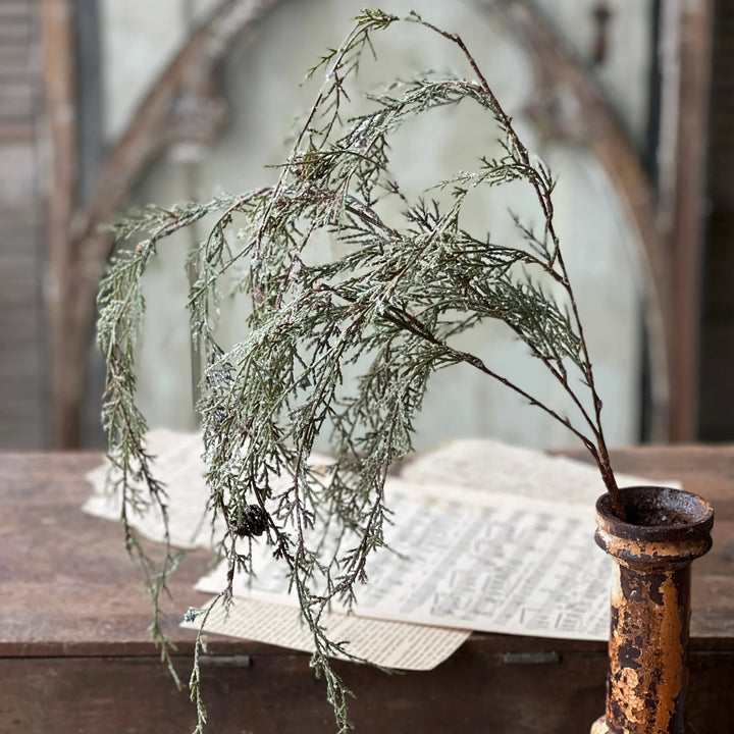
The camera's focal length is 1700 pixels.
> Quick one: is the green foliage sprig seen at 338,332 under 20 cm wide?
no
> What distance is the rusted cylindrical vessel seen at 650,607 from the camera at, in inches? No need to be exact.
43 in, roughly.
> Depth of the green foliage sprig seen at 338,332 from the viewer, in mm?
Somewhere near 1039 mm.
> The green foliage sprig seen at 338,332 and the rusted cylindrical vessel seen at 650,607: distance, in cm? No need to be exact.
About 27 cm, straight-line.
